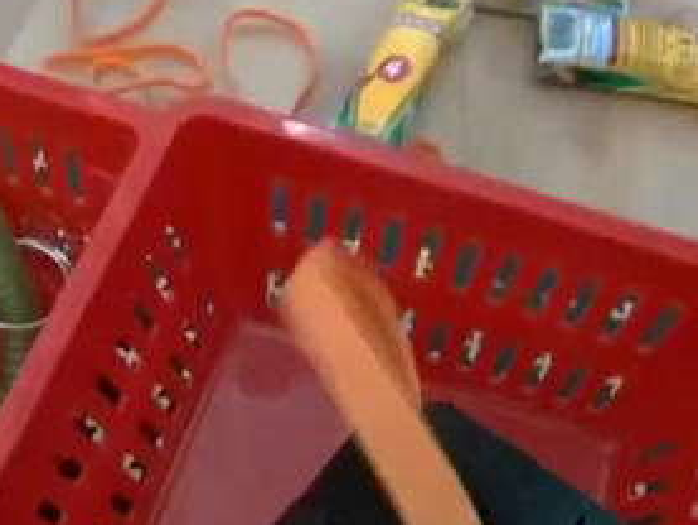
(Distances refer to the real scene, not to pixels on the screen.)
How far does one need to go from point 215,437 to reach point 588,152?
0.843 ft

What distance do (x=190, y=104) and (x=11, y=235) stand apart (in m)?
0.054

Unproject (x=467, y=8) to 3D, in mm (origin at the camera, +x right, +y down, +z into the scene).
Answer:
(55, -118, 383)

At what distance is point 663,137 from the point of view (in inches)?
14.75

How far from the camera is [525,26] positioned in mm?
400

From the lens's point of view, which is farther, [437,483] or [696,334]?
[696,334]

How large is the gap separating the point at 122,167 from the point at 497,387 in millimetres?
86

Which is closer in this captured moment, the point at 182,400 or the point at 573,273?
the point at 573,273

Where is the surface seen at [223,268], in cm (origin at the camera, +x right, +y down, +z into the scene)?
(-2.5, 0.1, 16.2)

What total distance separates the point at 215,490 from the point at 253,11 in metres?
0.289

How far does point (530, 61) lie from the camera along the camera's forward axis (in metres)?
0.391

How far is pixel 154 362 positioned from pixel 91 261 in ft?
0.094

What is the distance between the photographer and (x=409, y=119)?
36.4cm

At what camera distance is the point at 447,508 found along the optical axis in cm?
7.3

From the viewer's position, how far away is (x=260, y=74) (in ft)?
1.256

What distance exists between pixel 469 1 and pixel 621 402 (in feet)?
0.880

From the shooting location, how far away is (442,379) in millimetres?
173

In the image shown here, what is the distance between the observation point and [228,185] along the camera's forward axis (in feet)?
0.481

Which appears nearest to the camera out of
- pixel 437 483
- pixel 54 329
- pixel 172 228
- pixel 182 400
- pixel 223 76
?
pixel 437 483

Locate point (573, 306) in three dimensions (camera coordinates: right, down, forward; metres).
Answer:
(0.039, 0.008, 0.143)

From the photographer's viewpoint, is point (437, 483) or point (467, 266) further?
point (467, 266)

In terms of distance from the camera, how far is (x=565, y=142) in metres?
0.371

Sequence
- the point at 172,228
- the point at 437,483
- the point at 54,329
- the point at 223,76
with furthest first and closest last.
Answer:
the point at 223,76
the point at 172,228
the point at 54,329
the point at 437,483
